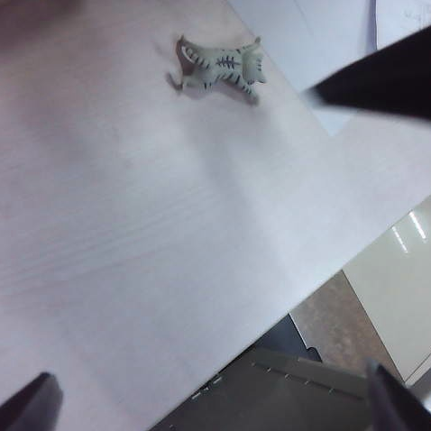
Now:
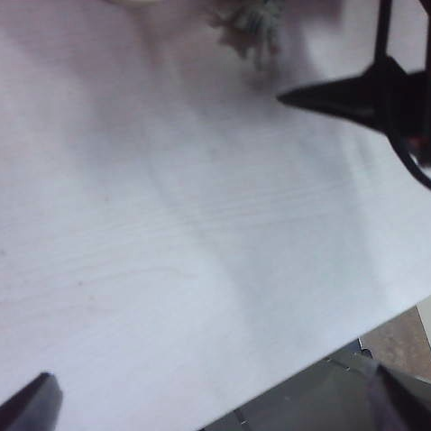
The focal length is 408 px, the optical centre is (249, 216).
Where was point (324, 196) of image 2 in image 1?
[152, 231]
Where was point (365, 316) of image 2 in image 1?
[223, 348]
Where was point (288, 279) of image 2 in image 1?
[125, 330]
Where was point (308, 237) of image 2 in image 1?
[142, 279]
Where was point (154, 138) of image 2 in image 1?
out of view
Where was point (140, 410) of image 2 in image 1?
out of view
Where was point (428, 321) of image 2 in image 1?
[369, 305]
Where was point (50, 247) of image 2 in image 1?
out of view
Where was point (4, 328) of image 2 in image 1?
out of view
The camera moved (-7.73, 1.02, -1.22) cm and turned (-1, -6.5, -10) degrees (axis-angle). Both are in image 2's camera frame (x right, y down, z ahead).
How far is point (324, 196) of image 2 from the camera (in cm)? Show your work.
Same point in image 1: (152, 231)
Lens distortion: small
Corrected for the turn = (152, 231) rotated by (1, 6.5, 10) degrees = (199, 211)
Disparity in x = 199 - 324 = -125 px
Pixels from centre = 199 - 249 = -50 px
Depth = (focal length · move right - pixels from centre · move ahead) / disparity = (408 · (-7.73) - (-50) · (-1.22)) / (-125) = (-3153.84 - 61) / (-125) = -3214.84 / (-125) = 25.7 cm
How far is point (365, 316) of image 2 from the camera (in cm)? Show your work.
Same point in image 1: (223, 348)
Lens distortion: small
Corrected for the turn = (223, 348) rotated by (1, 6.5, 10) degrees = (247, 337)
Disparity in x = 247 - 365 = -118 px
Pixels from centre = 247 - 249 = -2 px
Depth = (focal length · move right - pixels from centre · move ahead) / disparity = (408 · (-7.73) - (-2) · (-1.22)) / (-118) = (-3153.84 - 2.44) / (-118) = -3156.28 / (-118) = 26.7 cm
